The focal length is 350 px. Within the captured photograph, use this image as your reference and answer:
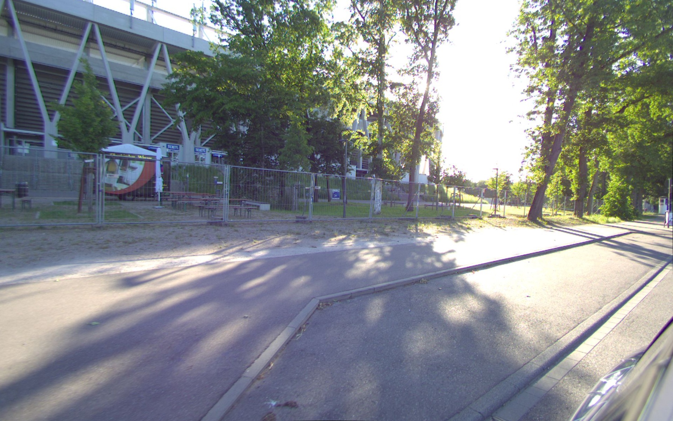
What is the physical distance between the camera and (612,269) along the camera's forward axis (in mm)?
8061

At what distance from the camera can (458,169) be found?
134ft

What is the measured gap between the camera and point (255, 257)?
6947 millimetres

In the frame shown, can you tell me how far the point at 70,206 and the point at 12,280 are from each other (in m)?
14.0

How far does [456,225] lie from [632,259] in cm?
690

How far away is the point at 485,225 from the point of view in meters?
16.9

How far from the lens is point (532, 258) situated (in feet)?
29.0

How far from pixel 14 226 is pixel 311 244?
7.90m

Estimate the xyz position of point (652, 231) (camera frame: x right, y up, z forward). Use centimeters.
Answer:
(1818, -136, 1975)

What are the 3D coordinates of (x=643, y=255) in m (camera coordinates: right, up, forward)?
(9.44, -1.44, 10.56)

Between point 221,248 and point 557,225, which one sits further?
point 557,225

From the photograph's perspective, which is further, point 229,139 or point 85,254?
point 229,139

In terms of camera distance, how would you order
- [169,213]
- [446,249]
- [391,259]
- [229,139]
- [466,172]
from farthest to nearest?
[466,172], [229,139], [169,213], [446,249], [391,259]

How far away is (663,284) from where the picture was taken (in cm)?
699

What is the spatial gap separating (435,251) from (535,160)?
2011 cm

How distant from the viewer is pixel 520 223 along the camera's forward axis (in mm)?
19569

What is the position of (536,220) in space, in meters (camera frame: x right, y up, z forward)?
(12.28, -0.79, 20.85)

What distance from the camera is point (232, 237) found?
8.91m

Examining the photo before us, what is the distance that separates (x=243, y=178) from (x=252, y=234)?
52.3ft

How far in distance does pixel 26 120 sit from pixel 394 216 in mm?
62898

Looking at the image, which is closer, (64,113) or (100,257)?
(100,257)

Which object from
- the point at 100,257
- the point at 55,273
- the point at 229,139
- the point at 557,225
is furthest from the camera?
the point at 229,139

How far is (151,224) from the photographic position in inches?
434
